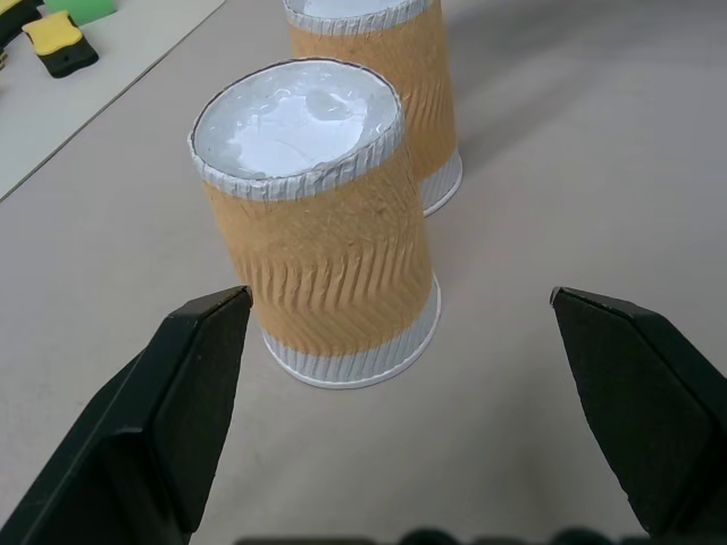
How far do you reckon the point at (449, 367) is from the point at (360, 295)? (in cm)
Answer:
4.8
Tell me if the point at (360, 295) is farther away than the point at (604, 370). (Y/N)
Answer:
Y.
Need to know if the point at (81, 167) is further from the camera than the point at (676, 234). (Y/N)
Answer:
Y.
